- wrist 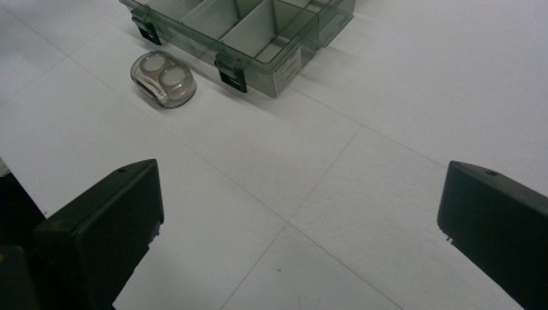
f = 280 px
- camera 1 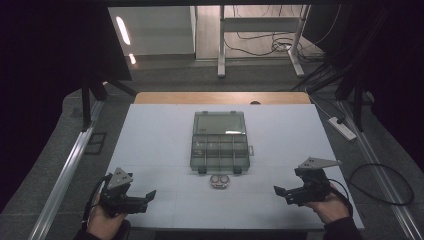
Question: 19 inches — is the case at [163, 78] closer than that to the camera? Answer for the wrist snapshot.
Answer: yep

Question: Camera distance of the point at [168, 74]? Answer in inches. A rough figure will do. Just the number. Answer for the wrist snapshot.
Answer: 10

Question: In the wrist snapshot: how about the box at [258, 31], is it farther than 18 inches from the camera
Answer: nope

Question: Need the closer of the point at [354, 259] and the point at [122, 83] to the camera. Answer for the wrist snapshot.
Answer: point at [354, 259]

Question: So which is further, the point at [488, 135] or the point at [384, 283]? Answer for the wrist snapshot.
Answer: point at [488, 135]

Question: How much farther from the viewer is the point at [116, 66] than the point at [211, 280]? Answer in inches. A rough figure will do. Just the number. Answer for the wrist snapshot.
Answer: 4

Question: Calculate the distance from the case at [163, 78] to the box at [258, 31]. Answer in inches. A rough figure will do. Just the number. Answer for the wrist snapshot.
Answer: 4

